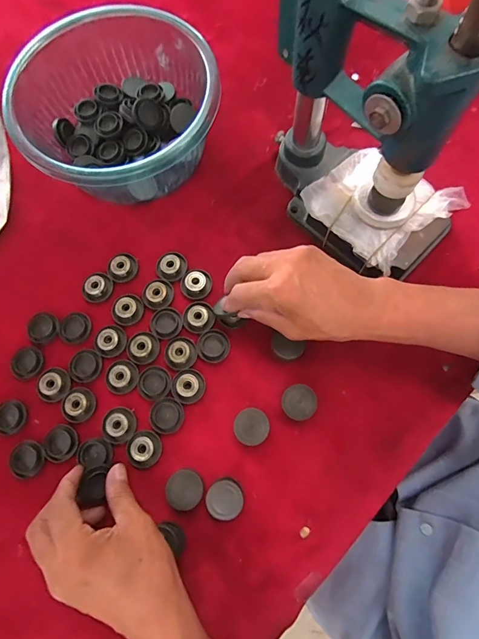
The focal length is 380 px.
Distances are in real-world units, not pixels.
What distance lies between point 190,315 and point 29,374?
6.91 inches

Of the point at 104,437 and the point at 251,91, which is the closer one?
the point at 104,437

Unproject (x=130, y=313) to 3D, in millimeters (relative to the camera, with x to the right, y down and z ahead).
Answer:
(-113, -6, 397)

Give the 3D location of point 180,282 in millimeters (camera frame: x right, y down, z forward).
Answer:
(-63, -40, 407)

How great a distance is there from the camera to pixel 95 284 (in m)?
0.404

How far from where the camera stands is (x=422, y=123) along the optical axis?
0.844 feet

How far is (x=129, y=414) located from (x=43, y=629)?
18.5 centimetres

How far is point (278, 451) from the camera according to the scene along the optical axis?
0.360 m

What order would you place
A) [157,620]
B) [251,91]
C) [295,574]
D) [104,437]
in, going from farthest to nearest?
[251,91]
[104,437]
[295,574]
[157,620]

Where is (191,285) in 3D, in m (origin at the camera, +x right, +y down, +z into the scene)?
(-0.050, -0.036, 0.396)

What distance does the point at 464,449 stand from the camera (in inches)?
17.15

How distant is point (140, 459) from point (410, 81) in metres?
0.366

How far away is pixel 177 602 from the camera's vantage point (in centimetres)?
28.5

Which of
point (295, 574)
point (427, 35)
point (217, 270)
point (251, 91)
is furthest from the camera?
point (251, 91)

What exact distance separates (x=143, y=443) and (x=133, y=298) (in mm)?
146

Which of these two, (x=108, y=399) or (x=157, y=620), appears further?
(x=108, y=399)

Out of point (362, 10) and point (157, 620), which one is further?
point (157, 620)

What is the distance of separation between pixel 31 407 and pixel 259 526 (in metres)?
0.250

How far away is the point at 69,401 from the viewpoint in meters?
0.371

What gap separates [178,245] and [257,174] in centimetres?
12.9

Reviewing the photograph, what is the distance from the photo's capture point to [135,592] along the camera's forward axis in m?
0.276

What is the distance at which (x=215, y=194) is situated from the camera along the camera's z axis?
0.443 m

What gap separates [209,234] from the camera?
1.388 ft
